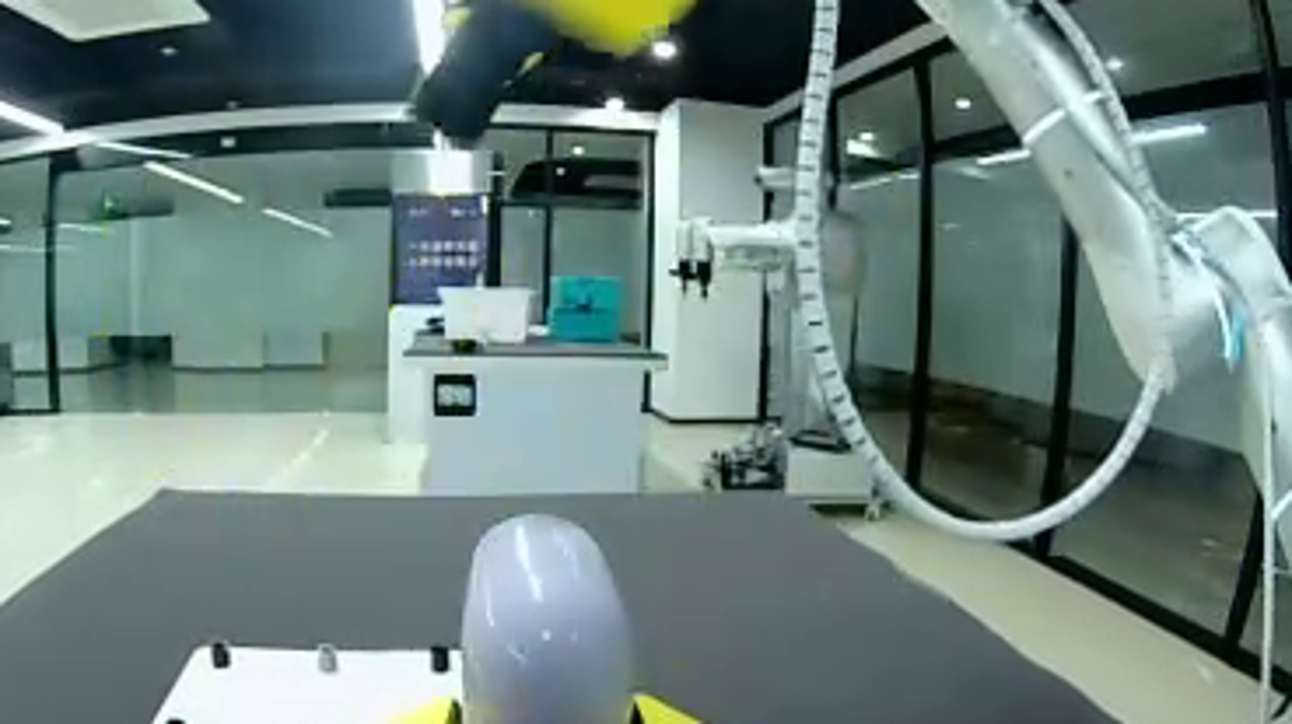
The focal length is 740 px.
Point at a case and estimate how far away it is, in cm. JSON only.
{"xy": [544, 683], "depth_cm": 9.6}
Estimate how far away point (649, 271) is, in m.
4.854
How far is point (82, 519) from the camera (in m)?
2.503
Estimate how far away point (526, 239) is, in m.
4.760
